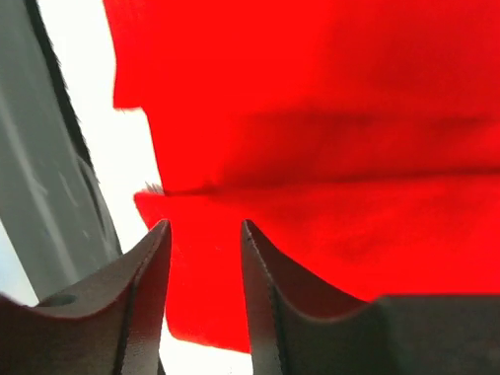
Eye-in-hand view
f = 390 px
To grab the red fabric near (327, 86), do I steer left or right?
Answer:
Right, no doubt.
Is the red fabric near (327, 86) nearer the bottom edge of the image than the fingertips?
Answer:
No.
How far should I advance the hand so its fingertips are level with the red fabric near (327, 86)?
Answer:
Roughly 25mm.
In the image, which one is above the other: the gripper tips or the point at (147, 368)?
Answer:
In the image, the gripper tips are above the point at (147, 368).
